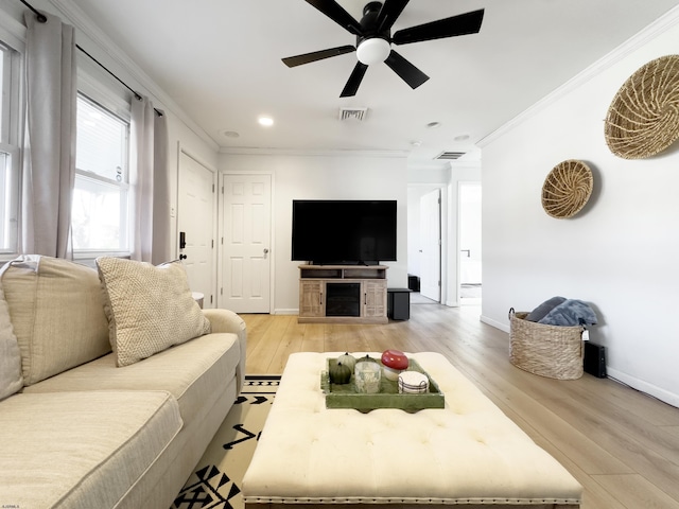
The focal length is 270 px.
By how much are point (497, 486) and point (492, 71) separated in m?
2.76

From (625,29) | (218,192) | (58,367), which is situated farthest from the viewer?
(218,192)

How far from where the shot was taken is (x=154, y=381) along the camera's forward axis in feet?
3.18

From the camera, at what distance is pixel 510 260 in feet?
10.1

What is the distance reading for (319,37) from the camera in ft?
6.24

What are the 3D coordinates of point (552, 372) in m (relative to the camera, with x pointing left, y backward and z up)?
(-1.58, -2.02, -0.88)

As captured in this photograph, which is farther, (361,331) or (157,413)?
(361,331)

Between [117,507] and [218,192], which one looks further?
[218,192]

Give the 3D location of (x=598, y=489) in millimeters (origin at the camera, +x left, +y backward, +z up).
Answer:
(-1008, -1058, -913)

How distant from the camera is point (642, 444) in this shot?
1.31m

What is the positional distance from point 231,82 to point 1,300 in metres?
2.24

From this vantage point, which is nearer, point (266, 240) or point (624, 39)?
point (624, 39)

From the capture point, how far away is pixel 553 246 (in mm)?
2557

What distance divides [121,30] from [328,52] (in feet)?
4.79

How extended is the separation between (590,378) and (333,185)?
3.40m

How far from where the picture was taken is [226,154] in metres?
3.96

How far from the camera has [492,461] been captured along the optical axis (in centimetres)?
67

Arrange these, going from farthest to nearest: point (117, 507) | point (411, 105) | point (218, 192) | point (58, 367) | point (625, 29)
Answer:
point (218, 192) > point (411, 105) > point (625, 29) > point (58, 367) > point (117, 507)

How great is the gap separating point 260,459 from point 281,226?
11.5ft

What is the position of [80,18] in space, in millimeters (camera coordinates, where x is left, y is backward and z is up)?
(1650, -1730, 1501)

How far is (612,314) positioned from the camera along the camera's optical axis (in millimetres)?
2039

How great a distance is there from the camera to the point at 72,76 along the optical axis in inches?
62.1

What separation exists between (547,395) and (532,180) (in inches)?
81.4
